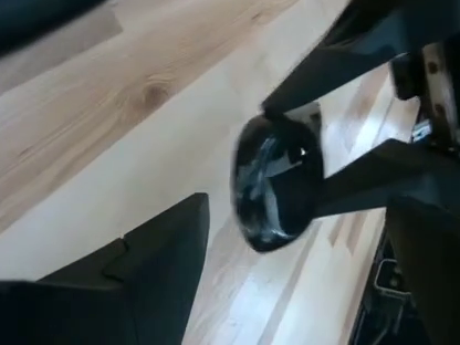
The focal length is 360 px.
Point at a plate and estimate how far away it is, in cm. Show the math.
Position in the image: (268, 181)
Endpoints: (273, 114), (282, 245)
Size in pixels = √((282 - 273)² + (245 - 114)²) = 131 px
Physical size ≈ 4.7 cm
Depth = focal length × physical size / size in pixels = 360 × 4.7 / 131 = 12.9 cm
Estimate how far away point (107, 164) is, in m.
0.177
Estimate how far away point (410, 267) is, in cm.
9.2
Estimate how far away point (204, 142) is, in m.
0.231
